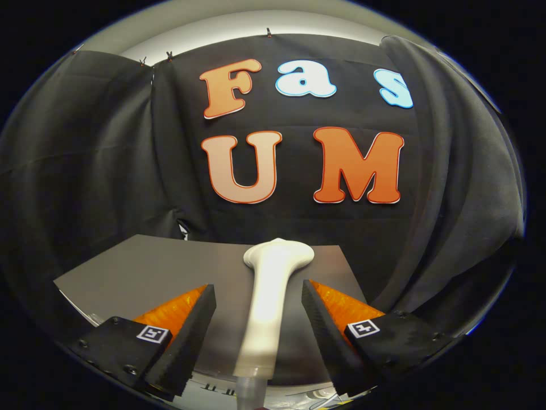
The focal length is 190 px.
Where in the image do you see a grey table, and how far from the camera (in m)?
(146,267), 0.251 m

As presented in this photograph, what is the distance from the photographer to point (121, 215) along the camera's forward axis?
0.566m

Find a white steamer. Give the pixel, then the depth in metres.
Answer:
[270,302], 0.162 metres

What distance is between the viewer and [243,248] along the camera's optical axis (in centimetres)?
33.7

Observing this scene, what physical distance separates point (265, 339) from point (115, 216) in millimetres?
747

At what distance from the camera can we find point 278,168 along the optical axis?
2.295ft

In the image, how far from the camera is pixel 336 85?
57.5cm

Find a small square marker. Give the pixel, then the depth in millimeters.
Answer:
[153, 333], 53 millimeters

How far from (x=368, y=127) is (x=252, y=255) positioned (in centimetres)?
67.2

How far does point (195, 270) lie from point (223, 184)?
56.4 cm

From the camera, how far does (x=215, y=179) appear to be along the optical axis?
0.773 meters

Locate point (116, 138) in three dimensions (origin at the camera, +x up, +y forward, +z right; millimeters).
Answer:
(329, 514, -632)

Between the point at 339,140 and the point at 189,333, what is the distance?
2.350 ft

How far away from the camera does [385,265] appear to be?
685mm

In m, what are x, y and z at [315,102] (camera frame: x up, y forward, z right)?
(0.461, 0.612, 0.174)

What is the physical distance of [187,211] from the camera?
82.8cm

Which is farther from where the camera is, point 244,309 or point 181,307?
point 244,309

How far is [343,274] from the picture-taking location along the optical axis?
0.262 meters

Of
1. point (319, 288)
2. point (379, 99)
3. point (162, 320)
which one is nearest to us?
point (162, 320)

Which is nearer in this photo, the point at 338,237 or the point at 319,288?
the point at 319,288
